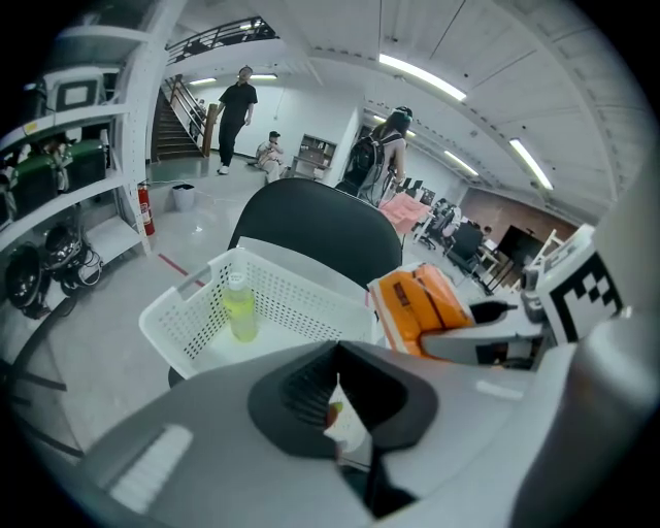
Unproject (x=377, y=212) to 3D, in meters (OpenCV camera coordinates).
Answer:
(0.103, -0.122, 0.354)

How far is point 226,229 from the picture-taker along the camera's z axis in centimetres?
134.1

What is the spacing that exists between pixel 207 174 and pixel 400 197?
307.1cm

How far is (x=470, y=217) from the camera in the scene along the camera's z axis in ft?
13.87

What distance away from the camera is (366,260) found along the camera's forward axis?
366 mm

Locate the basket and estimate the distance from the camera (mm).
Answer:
(197,315), 246 mm

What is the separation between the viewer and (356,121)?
131.83 inches

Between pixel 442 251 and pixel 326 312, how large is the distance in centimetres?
458.2

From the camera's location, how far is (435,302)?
0.14 m

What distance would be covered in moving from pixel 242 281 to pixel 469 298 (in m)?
3.20

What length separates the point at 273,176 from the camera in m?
2.76

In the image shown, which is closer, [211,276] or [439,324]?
[439,324]

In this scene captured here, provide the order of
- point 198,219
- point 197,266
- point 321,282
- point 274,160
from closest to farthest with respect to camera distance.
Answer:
point 321,282, point 197,266, point 198,219, point 274,160

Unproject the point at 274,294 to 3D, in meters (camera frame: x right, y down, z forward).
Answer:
(-0.145, 0.074, 0.359)

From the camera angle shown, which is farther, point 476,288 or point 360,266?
point 476,288

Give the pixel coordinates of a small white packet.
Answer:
[345,418]

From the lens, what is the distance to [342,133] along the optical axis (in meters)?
3.03

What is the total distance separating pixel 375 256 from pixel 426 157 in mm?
5960

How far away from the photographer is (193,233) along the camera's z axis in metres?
1.11
